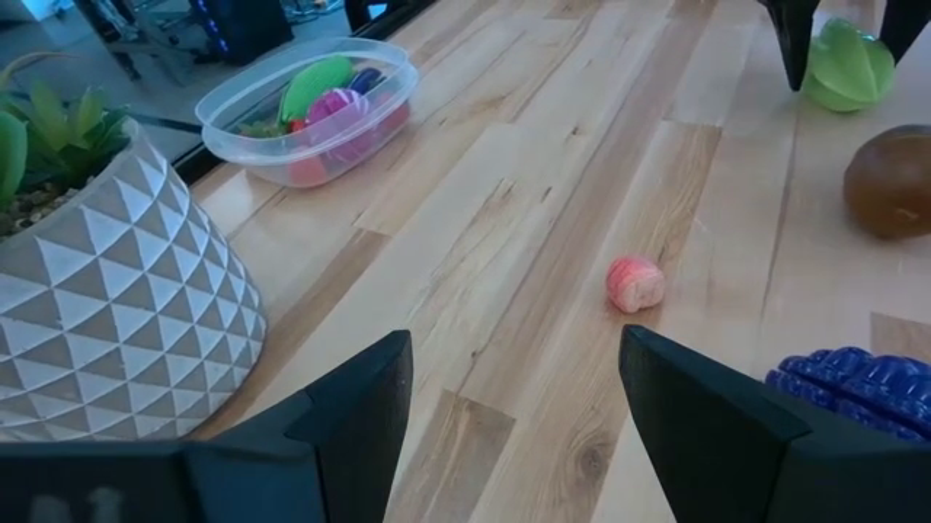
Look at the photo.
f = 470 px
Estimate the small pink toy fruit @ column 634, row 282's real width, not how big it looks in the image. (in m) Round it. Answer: 0.03
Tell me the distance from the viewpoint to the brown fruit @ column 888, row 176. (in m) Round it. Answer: 0.23
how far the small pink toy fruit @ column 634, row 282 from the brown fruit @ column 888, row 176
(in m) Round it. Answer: 0.13
